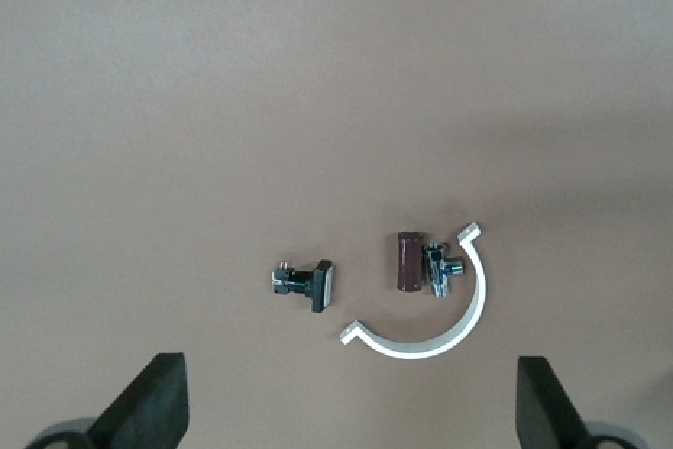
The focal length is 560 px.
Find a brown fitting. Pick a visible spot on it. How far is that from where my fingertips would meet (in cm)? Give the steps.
Where the fingertips would meet: pixel (351, 387), depth ≈ 16.4 cm
Brown fitting: pixel (413, 261), depth ≈ 60.9 cm
Ahead = object depth - fingertip depth = 60.9 - 16.4 = 44.5 cm
Right of the fingertips ≈ 3.9 cm
Down from the fingertips ≈ 3.1 cm
Straight-line distance = √(ahead² + right² + down²) = √(44.5² + 3.9² + 3.1²) = 44.8 cm
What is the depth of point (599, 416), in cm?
67.6
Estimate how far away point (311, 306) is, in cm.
61.1
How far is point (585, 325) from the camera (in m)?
0.653
